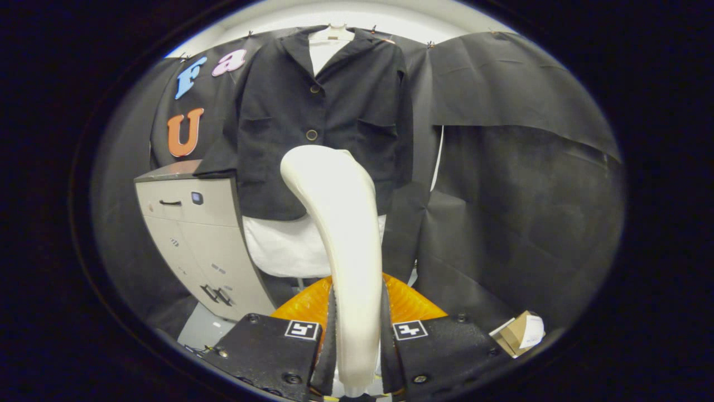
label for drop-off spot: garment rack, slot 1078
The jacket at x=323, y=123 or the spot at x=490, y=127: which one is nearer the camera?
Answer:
the jacket at x=323, y=123
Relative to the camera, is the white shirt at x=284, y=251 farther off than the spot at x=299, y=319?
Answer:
yes
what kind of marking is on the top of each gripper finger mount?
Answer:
each one has a square black and white marker on it.
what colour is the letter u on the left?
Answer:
the letter u is orange.
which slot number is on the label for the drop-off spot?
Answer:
slot 1078
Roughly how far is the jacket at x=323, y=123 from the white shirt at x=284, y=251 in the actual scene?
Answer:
335 mm
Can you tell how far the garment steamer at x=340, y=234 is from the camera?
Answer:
113 mm
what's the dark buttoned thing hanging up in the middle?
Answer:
a jacket
